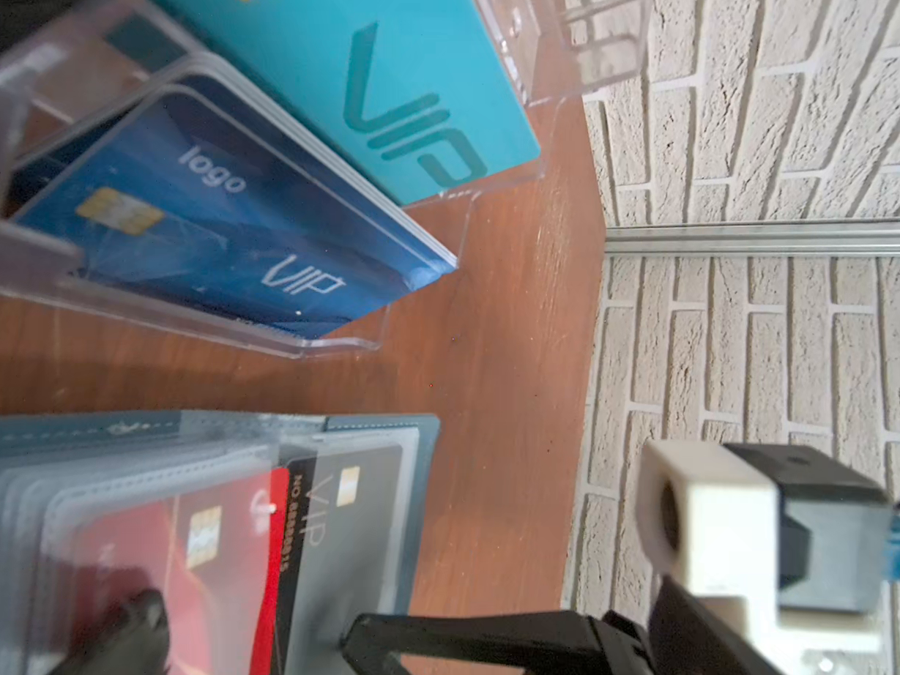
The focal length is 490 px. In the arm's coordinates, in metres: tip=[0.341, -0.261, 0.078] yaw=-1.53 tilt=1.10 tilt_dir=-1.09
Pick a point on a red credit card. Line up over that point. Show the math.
Red credit card: at (192, 546)
Going straight down, the gripper lands at: (238, 554)
Error right in the picture ≈ -0.013 m
Error up in the picture ≈ 0.009 m
Picture right, in the arm's axes = (cos(yaw), sin(yaw)) = (cos(-1.53), sin(-1.53)) = (0.041, -0.999)
Picture up, in the arm's axes = (-sin(yaw), cos(yaw)) = (0.999, 0.041)
Move = error right × picture right + error up × picture up = -0.013 × (0.041, -0.999) + 0.009 × (0.999, 0.041) = (0.008, 0.013) m
New position = tip + move = (0.341, -0.261) + (0.008, 0.013) = (0.349, -0.248) m
Distance to move = √(0.008² + 0.013²) = 0.015 m
Lined up before the move (within 0.02 m)? 0.015 < 0.02, so yes
